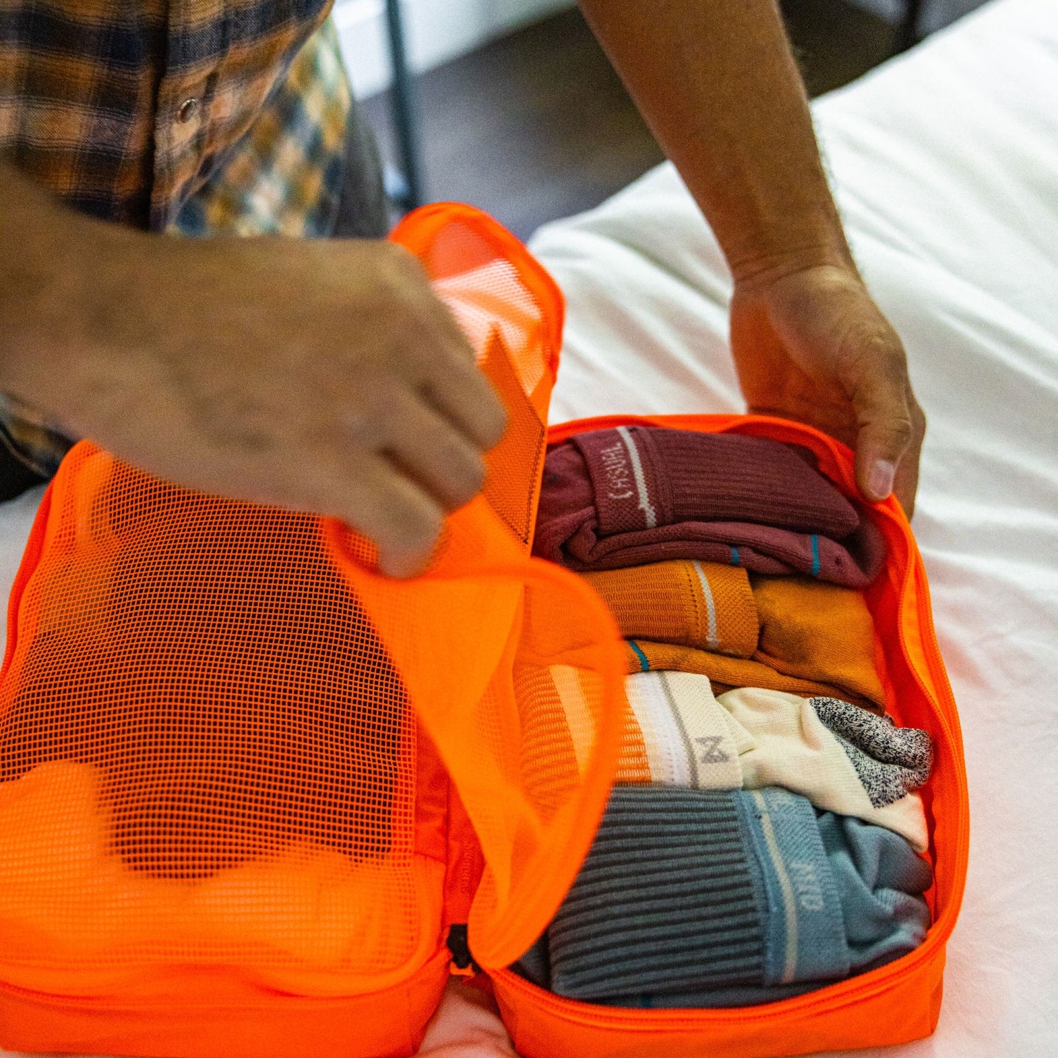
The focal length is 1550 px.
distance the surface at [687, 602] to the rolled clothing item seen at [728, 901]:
14.1 cm
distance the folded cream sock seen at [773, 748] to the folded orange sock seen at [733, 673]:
4.7 cm
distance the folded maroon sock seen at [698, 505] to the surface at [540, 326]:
14.4 cm
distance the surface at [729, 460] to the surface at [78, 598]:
31.4 cm
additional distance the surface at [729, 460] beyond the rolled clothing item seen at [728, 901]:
12.6 cm
